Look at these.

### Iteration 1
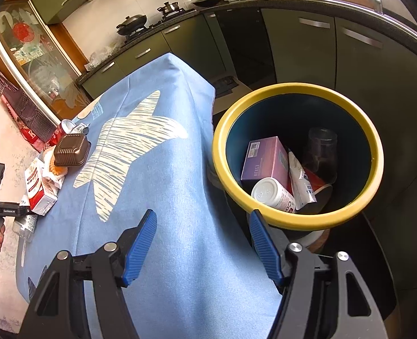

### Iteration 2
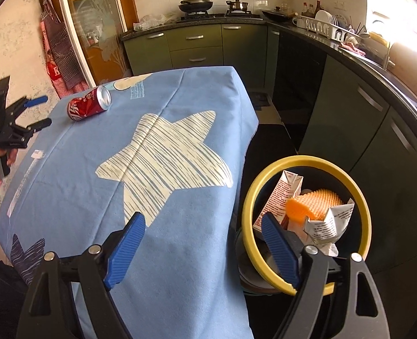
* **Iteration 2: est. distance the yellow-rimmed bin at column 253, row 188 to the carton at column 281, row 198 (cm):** 5.0
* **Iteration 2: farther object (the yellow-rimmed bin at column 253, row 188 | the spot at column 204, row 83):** spot at column 204, row 83
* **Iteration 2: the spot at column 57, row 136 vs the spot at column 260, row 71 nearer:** spot at column 57, row 136
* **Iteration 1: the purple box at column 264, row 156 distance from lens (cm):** 26.2
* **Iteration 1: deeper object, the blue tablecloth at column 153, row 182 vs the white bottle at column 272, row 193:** white bottle
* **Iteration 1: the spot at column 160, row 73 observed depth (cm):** 33.3
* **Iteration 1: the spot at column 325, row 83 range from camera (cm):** 47.4
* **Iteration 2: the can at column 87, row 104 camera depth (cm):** 31.3
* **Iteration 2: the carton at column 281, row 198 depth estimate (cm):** 25.2
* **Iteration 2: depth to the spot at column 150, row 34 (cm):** 110.7
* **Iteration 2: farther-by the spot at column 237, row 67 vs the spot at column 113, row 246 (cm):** 132.3
